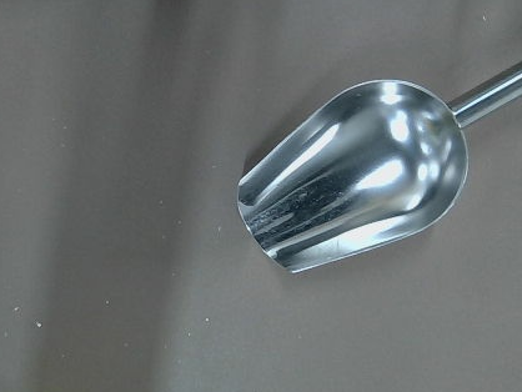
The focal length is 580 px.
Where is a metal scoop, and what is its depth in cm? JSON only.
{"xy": [371, 170], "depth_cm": 35.9}
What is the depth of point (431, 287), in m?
0.39
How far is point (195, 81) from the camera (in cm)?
39.0
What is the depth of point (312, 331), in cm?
39.7
